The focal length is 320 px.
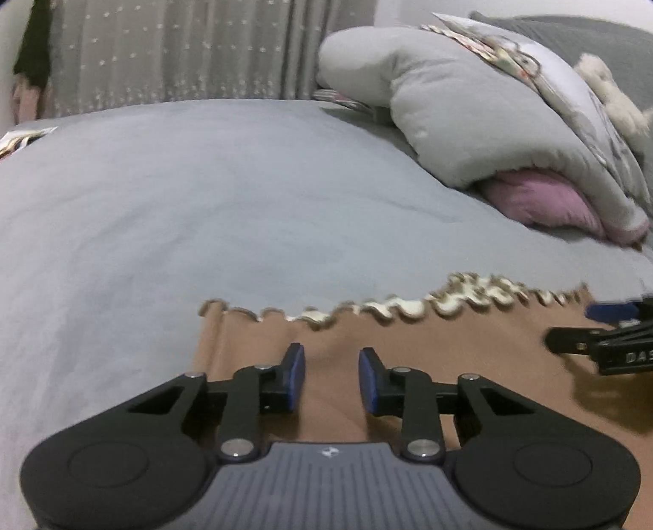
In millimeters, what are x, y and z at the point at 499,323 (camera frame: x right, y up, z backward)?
(110, -36, -178)

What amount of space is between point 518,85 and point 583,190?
20.8cm

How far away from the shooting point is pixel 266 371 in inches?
3.90

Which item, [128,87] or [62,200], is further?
[128,87]

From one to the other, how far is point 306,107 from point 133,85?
1430 mm

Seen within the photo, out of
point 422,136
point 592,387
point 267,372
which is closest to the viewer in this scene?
point 267,372

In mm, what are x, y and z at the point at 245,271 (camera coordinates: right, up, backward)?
(-58, -4, -223)

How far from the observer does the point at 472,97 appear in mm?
413

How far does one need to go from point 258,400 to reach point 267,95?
2180 millimetres

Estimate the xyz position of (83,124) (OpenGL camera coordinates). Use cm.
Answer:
(-71.5, 42.4, -66.3)

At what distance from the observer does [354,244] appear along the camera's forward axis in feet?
0.896

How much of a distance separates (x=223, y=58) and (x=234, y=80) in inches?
6.78

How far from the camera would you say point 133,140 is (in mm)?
499

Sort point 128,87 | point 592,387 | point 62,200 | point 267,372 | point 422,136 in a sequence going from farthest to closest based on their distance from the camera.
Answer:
point 128,87
point 422,136
point 62,200
point 592,387
point 267,372

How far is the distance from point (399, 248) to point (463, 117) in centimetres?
29.5

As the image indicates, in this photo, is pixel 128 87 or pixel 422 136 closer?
pixel 422 136

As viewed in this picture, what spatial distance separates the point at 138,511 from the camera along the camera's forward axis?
34 millimetres

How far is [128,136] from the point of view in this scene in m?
0.527

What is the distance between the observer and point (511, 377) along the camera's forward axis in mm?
147

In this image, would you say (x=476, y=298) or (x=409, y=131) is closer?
(x=476, y=298)

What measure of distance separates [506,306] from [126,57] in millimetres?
2277

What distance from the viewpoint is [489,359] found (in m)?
0.156

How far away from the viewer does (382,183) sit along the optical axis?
0.418 metres
